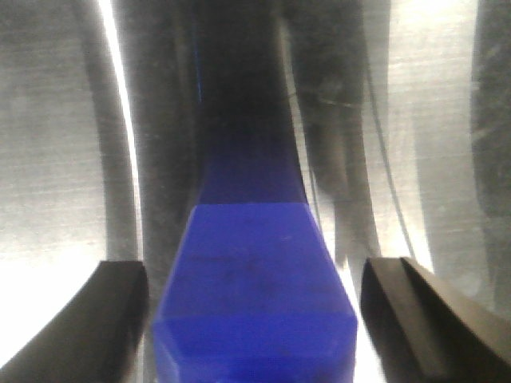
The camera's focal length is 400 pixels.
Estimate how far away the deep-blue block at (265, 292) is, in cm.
9.8
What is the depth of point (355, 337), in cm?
8.9
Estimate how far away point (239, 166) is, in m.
0.15
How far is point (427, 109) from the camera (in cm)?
14.5
